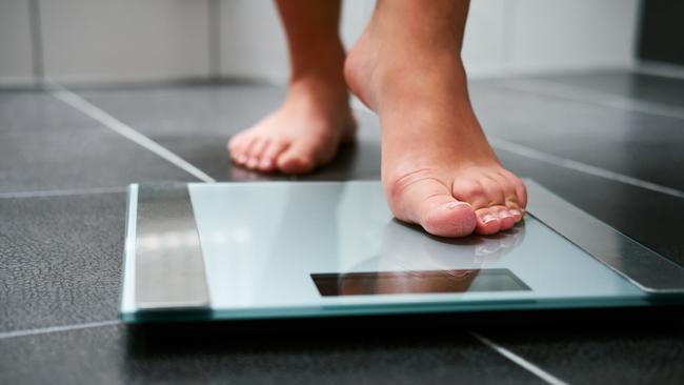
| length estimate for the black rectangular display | 10.8 centimeters |
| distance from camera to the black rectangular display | 71.5 centimeters |
